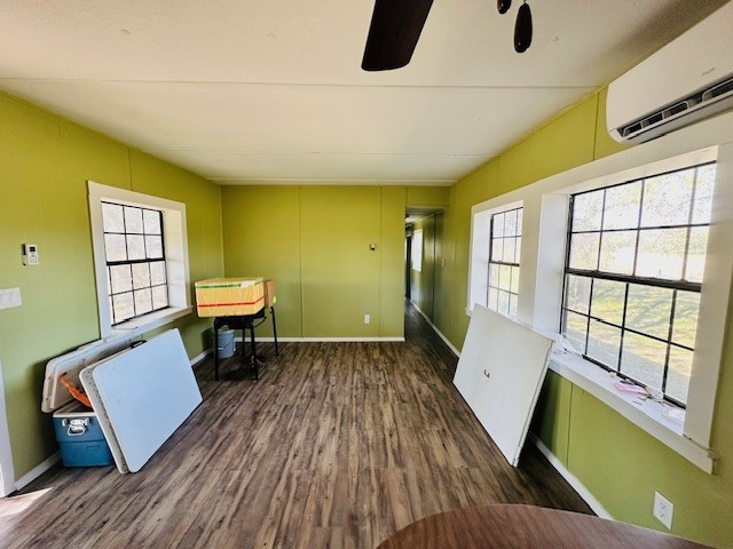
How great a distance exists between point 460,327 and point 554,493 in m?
2.14

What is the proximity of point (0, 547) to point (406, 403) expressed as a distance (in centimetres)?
261

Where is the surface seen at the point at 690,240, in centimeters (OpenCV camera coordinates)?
(150, -16, 131)

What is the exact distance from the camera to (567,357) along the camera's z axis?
194 centimetres

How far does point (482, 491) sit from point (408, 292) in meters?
6.47

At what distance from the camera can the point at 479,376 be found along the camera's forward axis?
2639 mm

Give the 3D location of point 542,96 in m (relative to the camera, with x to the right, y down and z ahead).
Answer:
(1.07, -1.09, 1.73)

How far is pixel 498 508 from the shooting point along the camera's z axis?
2.82ft

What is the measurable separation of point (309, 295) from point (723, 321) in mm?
4056

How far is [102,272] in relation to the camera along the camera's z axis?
2.36m

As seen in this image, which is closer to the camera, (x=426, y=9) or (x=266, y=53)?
(x=426, y=9)

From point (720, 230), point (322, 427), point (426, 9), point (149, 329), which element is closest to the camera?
point (426, 9)

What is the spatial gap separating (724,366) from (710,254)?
426 millimetres

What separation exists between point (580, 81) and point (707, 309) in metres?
1.29

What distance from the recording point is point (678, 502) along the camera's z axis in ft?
3.94

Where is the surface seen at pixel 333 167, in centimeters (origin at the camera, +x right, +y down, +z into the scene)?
(-38, -125, 330)

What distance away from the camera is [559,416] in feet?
6.34

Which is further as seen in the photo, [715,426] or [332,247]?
[332,247]

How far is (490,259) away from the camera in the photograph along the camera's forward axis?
337cm

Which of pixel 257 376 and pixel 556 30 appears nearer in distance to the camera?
pixel 556 30

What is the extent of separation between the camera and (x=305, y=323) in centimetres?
449

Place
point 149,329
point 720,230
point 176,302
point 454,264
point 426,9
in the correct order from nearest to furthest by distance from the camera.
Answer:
1. point 426,9
2. point 720,230
3. point 149,329
4. point 176,302
5. point 454,264

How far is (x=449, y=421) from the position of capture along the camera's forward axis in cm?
247
